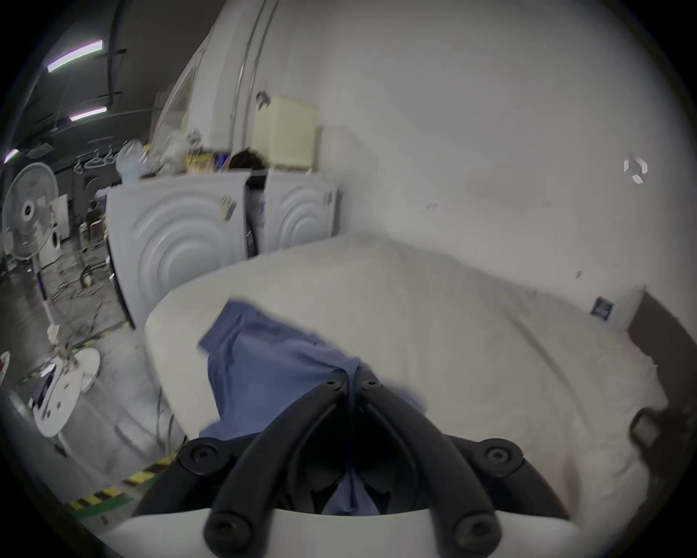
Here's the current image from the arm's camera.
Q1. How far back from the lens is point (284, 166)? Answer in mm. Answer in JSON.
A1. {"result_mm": 1099}

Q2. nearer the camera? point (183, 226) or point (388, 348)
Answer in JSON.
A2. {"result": "point (388, 348)"}

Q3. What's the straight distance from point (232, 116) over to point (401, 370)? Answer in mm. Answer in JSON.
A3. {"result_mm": 1928}

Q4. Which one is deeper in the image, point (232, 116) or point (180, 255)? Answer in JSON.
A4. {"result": "point (232, 116)"}

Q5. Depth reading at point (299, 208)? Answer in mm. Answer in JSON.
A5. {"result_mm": 1022}

